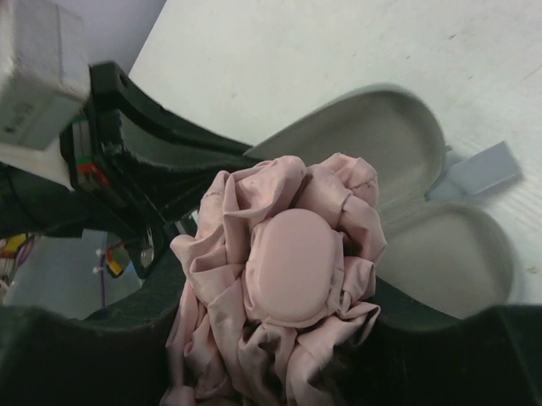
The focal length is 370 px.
Say whether pixel [326, 300] is located less than 5.5cm from the camera that shot this. (yes/no)
No.
How far from pixel [329, 236] is pixel [124, 273]?
About 49.1cm.
At what distance from the camera does pixel [509, 108] appear?
About 23.2cm.
Depth estimate for pixel [13, 24], please.
About 11.5cm.
What's the range from the camera to pixel [98, 133]?
About 17.0cm.
